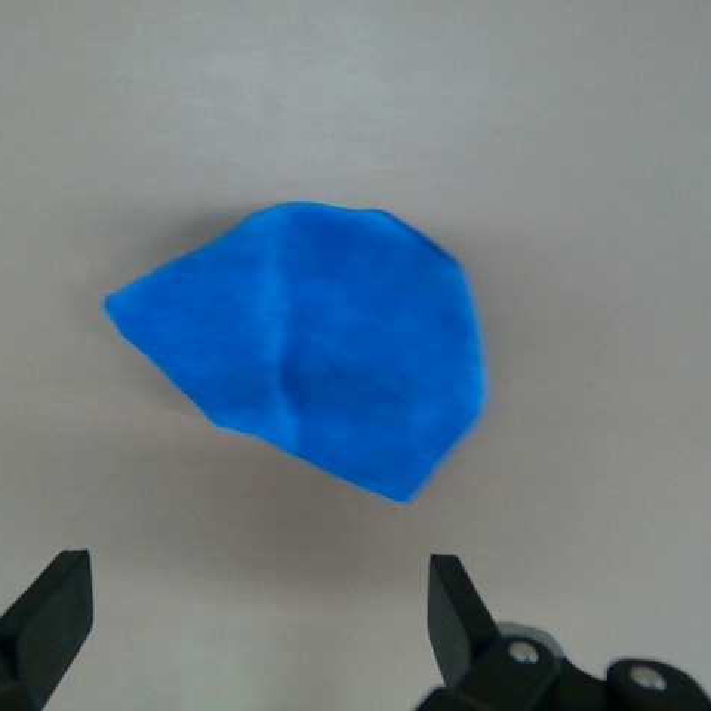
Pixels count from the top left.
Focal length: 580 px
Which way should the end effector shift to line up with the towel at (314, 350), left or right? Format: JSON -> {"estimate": "right"}
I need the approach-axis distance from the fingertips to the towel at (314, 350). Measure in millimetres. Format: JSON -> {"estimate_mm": 249}
